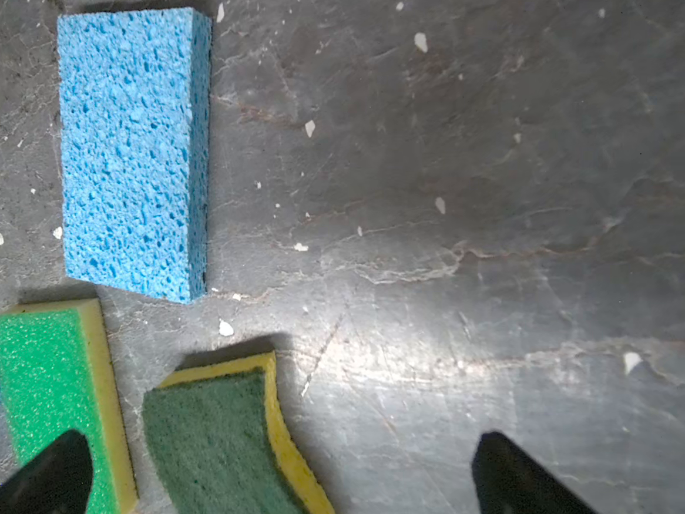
<question>Would taping a card over the left half of the image leave the green sponge near (48, 343) mostly uncovered?</question>
<answer>no</answer>
<question>If the photo were flipped upside down, which of the green sponge near (48, 343) or the scourer near (134, 59) would end up nearer the bottom edge?</question>
<answer>the scourer</answer>
<question>A gripper heading camera-left to come level with the green sponge near (48, 343) halts here. Which error is this, overshot or stopped short?</question>
<answer>stopped short</answer>
<question>Which way, right or left, should the scourer near (134, 59) be pushed, as seen from the camera, to bring it to the middle of the picture?</question>
<answer>right</answer>
